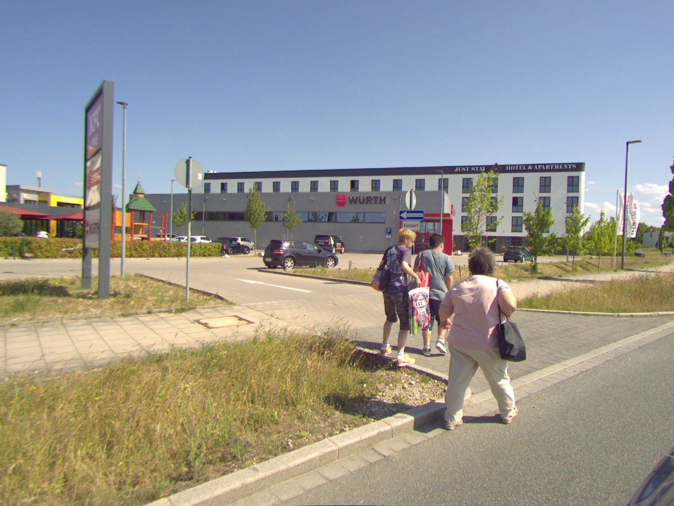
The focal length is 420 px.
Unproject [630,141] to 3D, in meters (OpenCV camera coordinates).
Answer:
(16.65, -6.08, 23.43)

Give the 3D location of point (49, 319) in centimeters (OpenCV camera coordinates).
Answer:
(-461, 103, 679)

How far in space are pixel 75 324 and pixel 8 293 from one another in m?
5.08

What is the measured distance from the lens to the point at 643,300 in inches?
421

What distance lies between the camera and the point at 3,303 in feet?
27.1

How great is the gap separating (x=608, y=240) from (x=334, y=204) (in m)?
27.1

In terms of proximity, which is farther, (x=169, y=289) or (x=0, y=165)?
(x=0, y=165)

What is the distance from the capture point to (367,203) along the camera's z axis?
4673 centimetres

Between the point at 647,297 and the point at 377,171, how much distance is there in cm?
6804

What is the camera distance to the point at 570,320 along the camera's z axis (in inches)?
323

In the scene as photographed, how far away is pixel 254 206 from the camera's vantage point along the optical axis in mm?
34628

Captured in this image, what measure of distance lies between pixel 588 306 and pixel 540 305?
991 millimetres

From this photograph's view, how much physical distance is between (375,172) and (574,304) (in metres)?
68.9

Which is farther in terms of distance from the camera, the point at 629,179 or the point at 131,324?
the point at 629,179

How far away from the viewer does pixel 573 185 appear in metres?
66.5

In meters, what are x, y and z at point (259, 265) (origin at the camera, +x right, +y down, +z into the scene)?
(-4.33, 0.67, 23.34)

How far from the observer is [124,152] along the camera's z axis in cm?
1486

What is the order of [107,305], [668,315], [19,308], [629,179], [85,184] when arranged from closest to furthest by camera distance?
1. [19,308]
2. [107,305]
3. [668,315]
4. [85,184]
5. [629,179]

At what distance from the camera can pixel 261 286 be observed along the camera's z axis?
1224cm

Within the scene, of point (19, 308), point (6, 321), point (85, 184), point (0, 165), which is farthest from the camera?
point (0, 165)

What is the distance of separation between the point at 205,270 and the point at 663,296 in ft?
55.0

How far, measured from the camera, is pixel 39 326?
660cm

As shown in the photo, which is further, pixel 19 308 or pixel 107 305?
pixel 107 305
